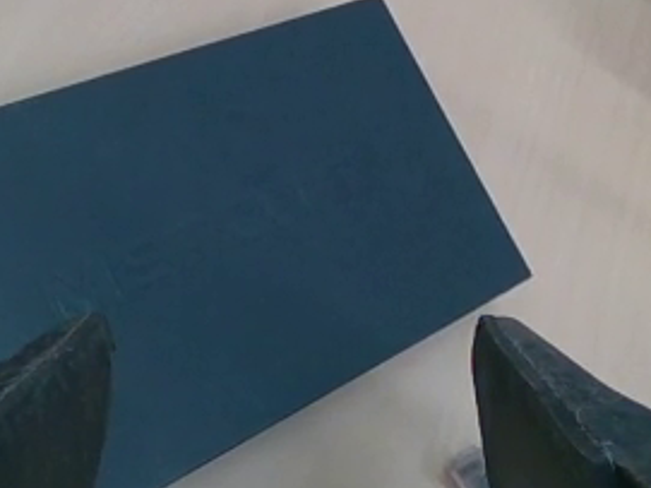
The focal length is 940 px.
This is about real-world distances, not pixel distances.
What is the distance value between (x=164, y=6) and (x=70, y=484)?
18.7 cm

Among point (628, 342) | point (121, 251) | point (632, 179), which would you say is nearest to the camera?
point (121, 251)

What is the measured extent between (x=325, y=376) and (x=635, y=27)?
0.723 ft

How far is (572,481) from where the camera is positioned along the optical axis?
0.095m

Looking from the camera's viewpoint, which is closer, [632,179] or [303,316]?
[303,316]

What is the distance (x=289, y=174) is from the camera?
25.4cm

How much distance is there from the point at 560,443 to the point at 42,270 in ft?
0.488

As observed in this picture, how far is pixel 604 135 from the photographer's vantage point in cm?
34.9

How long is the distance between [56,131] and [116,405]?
68 millimetres

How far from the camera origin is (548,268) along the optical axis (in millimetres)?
316

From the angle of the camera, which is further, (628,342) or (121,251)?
(628,342)

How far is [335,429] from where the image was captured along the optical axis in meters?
0.263

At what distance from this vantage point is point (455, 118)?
320mm

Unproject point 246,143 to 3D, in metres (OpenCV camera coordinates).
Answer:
(-0.021, -0.027, 0.251)

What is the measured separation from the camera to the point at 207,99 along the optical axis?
0.819ft

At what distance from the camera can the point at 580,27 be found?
362 millimetres

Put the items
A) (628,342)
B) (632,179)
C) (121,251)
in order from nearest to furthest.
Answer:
(121,251) → (628,342) → (632,179)

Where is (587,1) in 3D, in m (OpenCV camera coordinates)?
(0.103, -0.096, 0.369)

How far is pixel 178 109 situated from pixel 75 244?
0.047m

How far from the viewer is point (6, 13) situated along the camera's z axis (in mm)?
260

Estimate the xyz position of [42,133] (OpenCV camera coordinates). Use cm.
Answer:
(-6.8, -2.7, 22.7)

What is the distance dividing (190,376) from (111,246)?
1.43 inches
